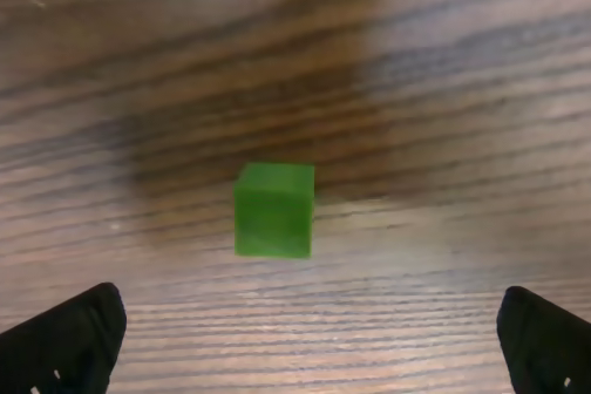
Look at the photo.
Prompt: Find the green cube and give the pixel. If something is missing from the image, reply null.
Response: (276, 210)

